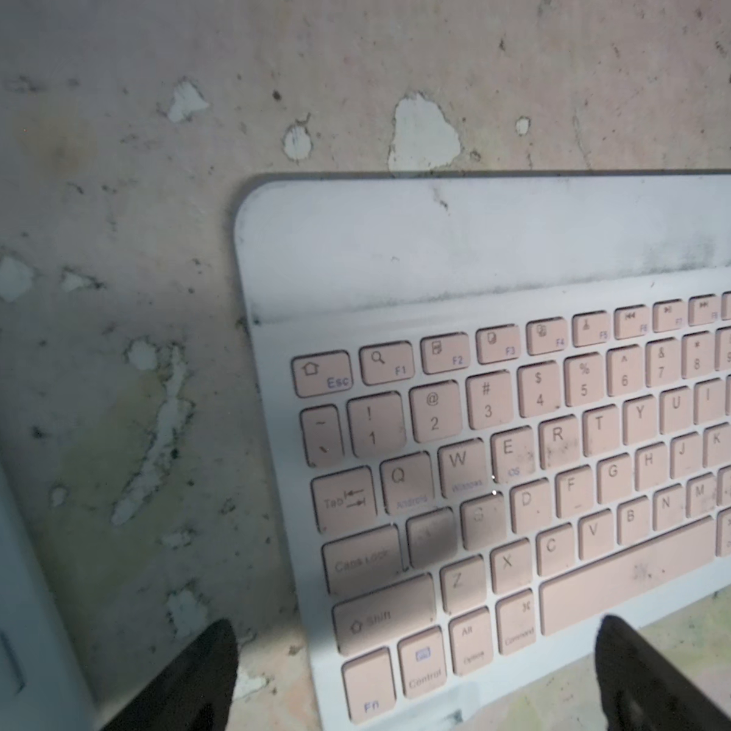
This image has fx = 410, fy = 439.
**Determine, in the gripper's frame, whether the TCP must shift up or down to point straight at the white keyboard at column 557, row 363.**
Up

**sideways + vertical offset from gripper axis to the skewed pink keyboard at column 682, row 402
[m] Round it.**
Right 0.09 metres and up 0.02 metres

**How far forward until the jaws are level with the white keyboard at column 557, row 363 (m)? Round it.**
0.05 metres

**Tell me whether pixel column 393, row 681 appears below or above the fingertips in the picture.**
Below

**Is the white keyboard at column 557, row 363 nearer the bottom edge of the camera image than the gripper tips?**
No

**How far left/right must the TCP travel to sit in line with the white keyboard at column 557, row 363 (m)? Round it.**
Right 0.04 metres

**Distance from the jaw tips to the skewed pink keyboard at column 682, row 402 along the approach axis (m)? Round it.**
0.06 metres

